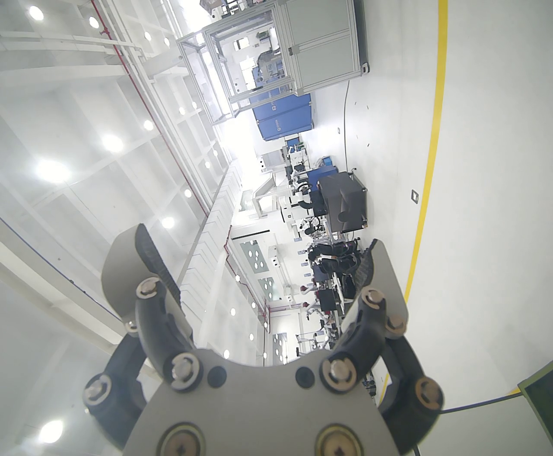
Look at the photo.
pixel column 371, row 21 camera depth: 1.64 m
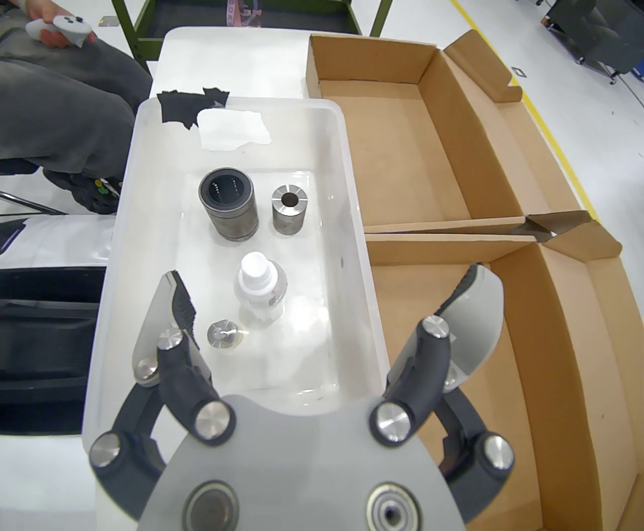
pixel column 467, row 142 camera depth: 0.33 m
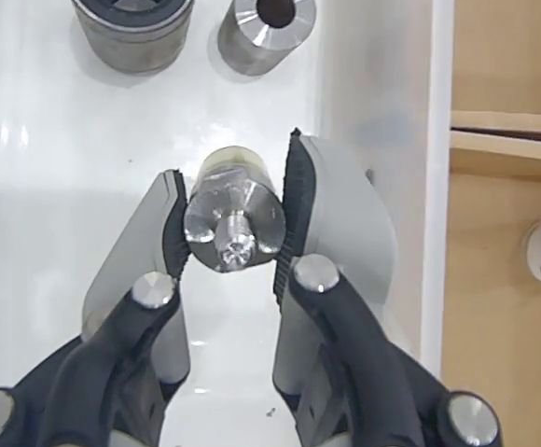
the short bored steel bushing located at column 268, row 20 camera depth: 0.20 m
